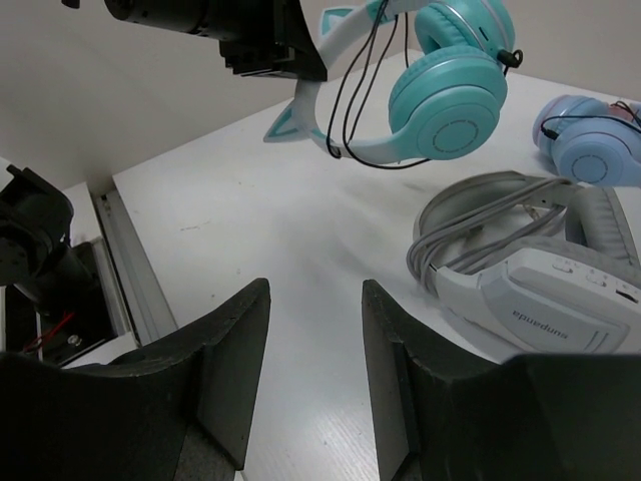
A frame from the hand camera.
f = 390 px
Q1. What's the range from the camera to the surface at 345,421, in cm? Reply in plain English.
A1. From the viewpoint of this photo, the surface at 345,421 is 30.3 centimetres away.

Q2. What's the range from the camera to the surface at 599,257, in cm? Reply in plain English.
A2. From the viewpoint of this photo, the surface at 599,257 is 26.7 centimetres away.

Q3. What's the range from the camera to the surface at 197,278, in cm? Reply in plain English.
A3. From the viewpoint of this photo, the surface at 197,278 is 45.3 centimetres away.

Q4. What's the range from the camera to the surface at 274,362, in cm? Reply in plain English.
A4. From the viewpoint of this photo, the surface at 274,362 is 35.4 centimetres away.

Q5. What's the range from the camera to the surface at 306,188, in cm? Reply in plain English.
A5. From the viewpoint of this photo, the surface at 306,188 is 54.9 centimetres away.

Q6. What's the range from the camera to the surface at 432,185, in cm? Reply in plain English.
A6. From the viewpoint of this photo, the surface at 432,185 is 50.5 centimetres away.

